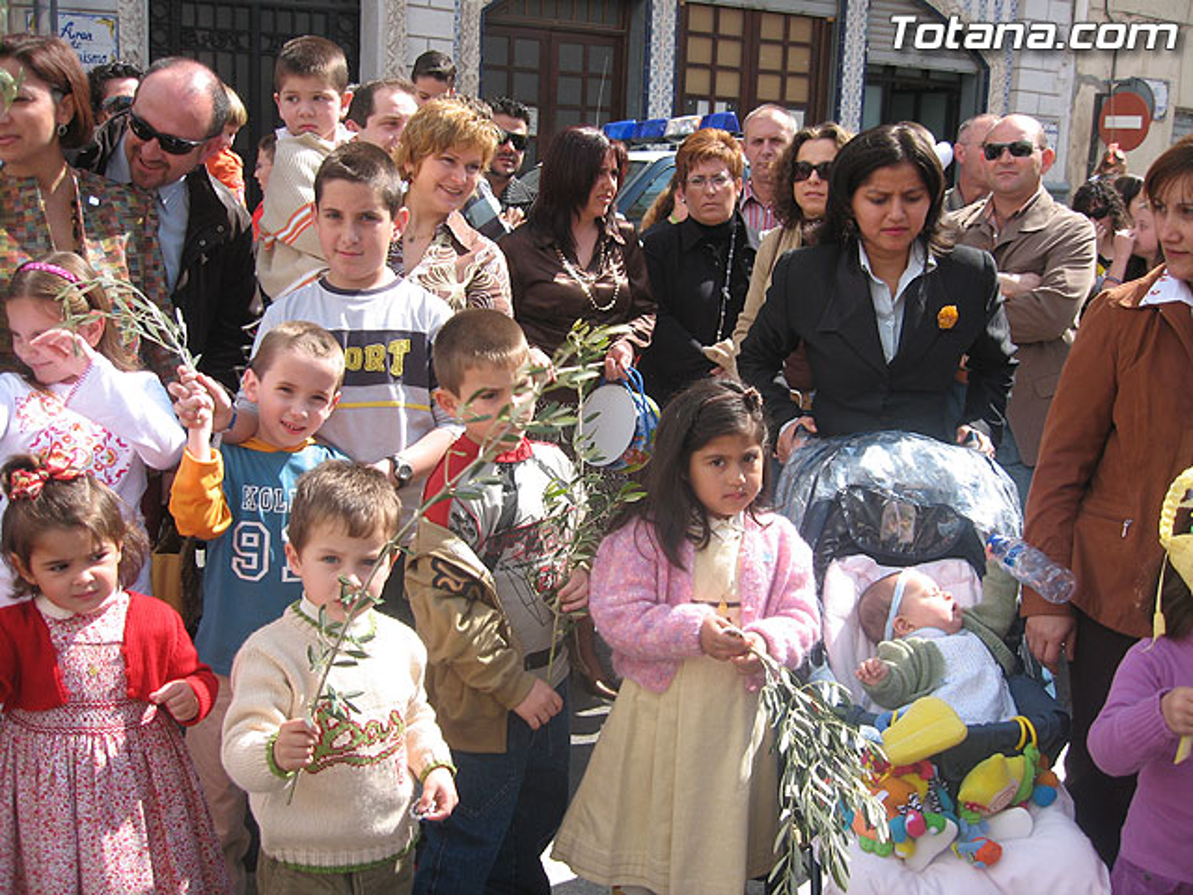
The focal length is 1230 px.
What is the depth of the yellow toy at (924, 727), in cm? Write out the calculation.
Edge pixels: (884, 756), (960, 718)
Real size ≈ 19.2 cm
Size in the image = √((960 - 884)² + (756 - 718)²) = 85 px
Distance = focal length · real size / size in the image = 1230 · 19.2 / 85 = 277.8 cm
